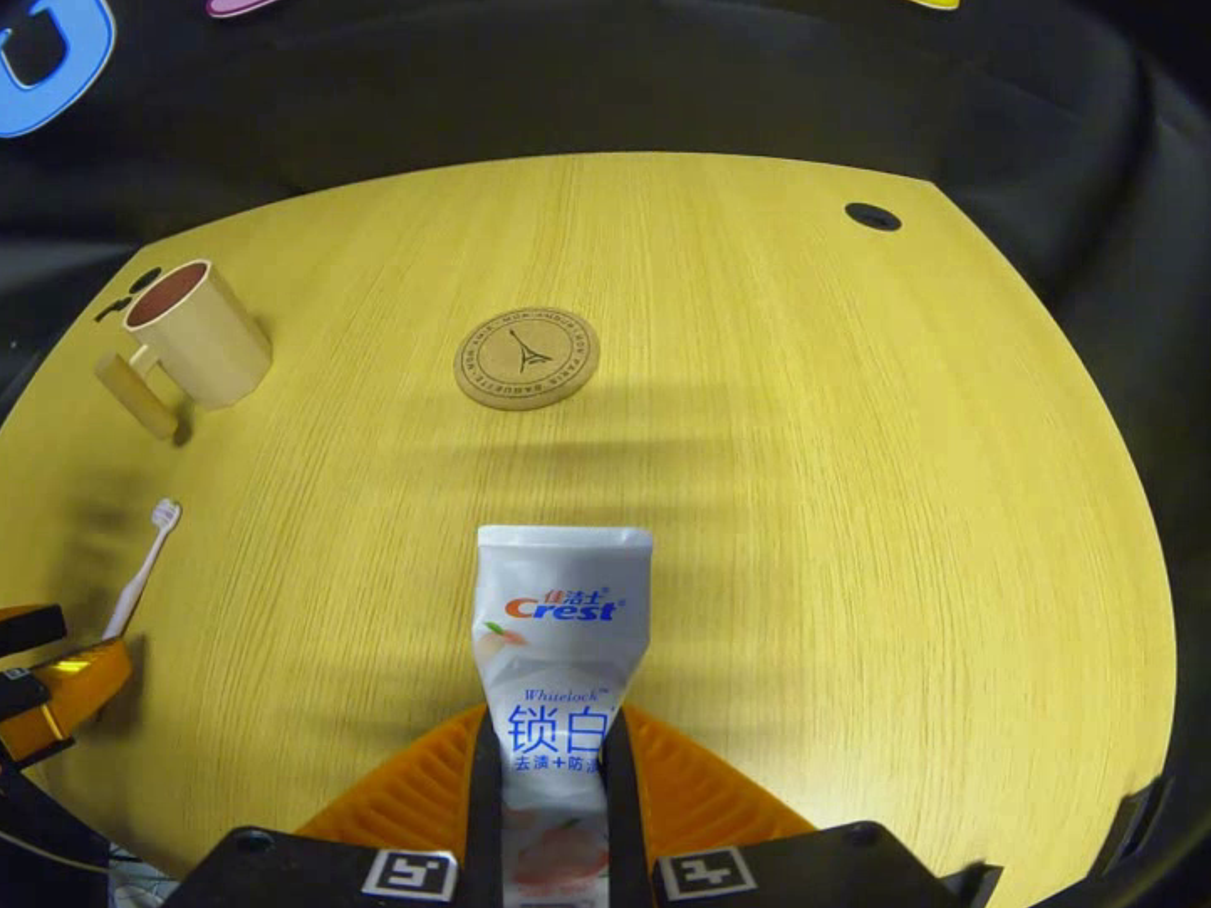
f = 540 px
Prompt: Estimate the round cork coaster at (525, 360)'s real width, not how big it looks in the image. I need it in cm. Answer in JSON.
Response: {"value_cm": 9.3}

